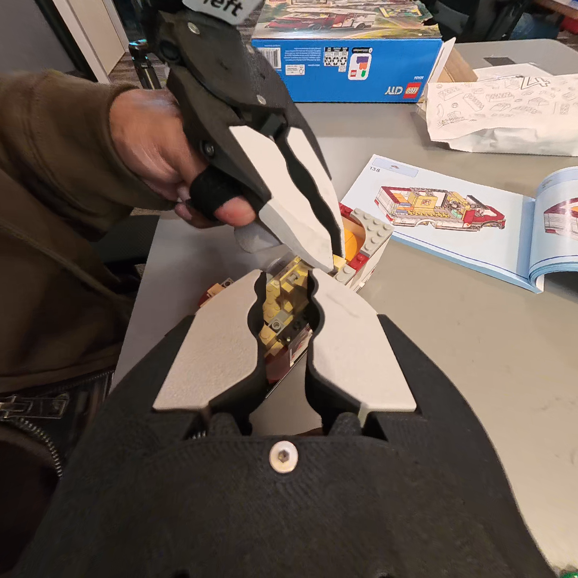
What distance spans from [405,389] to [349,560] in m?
0.040

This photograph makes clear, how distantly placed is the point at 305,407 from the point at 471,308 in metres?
0.163

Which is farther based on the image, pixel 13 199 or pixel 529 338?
pixel 529 338

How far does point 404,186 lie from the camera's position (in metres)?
0.285

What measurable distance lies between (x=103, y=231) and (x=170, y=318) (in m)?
0.100

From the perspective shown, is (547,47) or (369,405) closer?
(369,405)

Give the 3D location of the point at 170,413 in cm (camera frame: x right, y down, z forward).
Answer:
(-3.0, 3.2, 6.2)

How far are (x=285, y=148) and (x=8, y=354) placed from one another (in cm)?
18.7

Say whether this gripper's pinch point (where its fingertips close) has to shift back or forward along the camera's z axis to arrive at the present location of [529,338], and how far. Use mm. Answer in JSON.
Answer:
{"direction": "forward", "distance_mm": 48}

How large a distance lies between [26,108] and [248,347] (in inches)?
8.20

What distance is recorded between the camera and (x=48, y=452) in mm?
135

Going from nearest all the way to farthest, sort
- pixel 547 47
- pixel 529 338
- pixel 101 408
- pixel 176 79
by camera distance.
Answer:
pixel 101 408, pixel 176 79, pixel 529 338, pixel 547 47

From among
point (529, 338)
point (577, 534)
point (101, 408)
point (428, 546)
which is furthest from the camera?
point (529, 338)

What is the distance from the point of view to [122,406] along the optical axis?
63mm

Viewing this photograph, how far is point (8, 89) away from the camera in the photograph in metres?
0.148

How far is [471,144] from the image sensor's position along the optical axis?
1.033ft

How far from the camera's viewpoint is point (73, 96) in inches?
5.91

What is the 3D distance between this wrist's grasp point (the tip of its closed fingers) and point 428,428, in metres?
0.102

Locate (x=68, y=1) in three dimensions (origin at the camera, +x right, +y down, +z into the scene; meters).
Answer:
(-1.908, -2.484, 2.098)

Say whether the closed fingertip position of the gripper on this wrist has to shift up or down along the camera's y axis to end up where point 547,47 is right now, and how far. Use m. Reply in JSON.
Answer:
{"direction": "up", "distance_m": 0.490}

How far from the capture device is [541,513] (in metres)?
0.140

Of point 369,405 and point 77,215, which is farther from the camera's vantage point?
point 77,215

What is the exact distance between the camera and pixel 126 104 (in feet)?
0.472

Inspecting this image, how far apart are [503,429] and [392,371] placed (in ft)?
0.519

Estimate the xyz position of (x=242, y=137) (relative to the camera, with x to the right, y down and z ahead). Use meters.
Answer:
(-0.024, -0.077, 0.123)

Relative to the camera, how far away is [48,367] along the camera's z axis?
0.144 meters

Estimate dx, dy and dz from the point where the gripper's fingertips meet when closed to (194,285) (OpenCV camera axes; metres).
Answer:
(-0.086, 0.005, 0.080)
